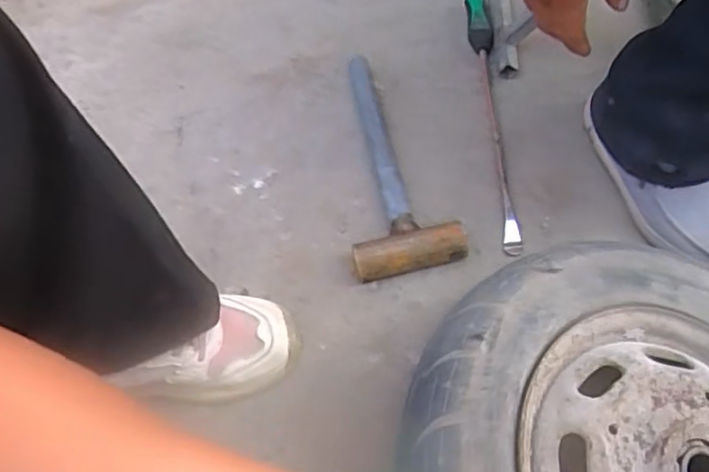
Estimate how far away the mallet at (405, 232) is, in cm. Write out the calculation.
Edge pixels: (356, 55), (409, 274)
Real size ≈ 25.8 cm
Size in pixels = √((409 − 356)² + (274 − 55)²) = 225 px
Focal length ≈ 640 px
Depth = focal length × real size ÷ size in pixels = 640 × 25.8 ÷ 225 = 73.4 cm
